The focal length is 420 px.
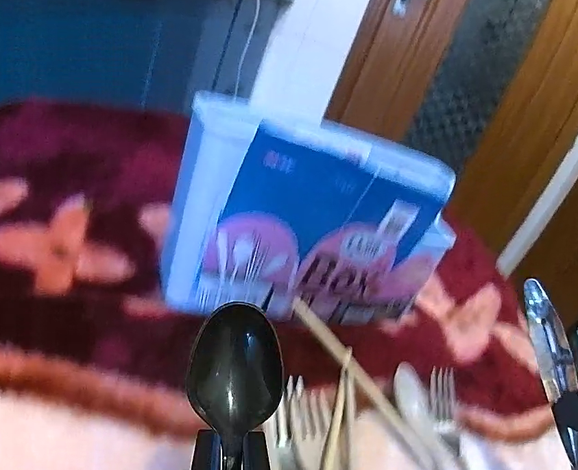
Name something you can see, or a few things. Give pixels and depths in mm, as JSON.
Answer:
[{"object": "black plastic spoon", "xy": [236, 365], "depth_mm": 120}, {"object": "blue label", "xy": [299, 221], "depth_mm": 227}, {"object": "wooden door", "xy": [485, 36], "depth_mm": 1267}]

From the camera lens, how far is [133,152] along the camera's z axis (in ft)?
1.25

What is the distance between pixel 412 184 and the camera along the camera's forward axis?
0.23 metres

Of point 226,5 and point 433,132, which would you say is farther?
point 433,132

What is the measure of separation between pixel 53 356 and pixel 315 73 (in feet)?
4.98

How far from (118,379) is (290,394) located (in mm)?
90

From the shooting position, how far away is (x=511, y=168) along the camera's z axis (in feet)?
4.73

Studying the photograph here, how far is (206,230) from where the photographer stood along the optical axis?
22.6 centimetres

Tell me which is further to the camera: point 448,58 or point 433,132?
point 433,132

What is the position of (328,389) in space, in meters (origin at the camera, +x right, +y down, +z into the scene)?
(0.023, 0.086, 0.228)

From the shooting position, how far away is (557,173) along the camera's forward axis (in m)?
1.38

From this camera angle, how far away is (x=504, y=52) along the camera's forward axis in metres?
1.27

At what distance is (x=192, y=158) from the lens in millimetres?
224

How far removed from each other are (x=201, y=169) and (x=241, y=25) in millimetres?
1164

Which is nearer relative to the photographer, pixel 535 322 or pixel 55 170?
pixel 535 322

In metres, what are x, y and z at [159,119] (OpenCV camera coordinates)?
(-0.147, -0.141, 0.473)

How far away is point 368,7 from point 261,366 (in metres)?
1.52

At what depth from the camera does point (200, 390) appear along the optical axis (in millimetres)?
115
